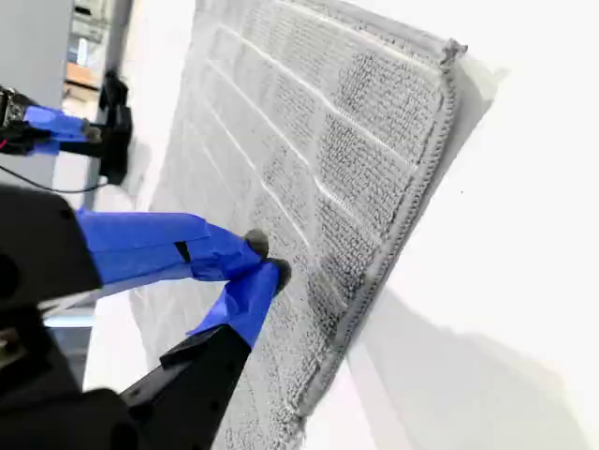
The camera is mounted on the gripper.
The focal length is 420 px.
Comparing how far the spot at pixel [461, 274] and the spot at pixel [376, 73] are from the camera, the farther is the spot at pixel [376, 73].
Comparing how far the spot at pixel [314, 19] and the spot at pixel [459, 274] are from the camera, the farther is the spot at pixel [314, 19].
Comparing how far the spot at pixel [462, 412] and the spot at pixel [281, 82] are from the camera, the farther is the spot at pixel [281, 82].
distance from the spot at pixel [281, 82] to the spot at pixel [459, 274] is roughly 13.2 centimeters
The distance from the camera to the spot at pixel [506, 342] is 9.5 centimeters.
